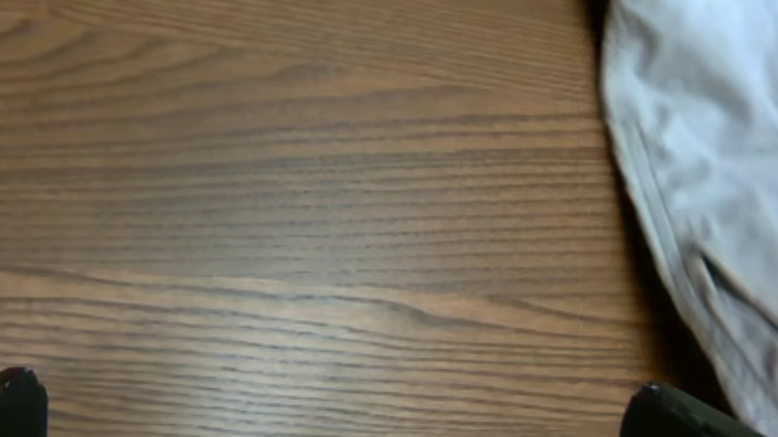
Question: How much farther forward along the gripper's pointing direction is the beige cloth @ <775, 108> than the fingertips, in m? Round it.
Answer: 0.27 m

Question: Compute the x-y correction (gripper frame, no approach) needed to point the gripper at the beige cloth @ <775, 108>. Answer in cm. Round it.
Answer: 25 cm to the right and 4 cm down

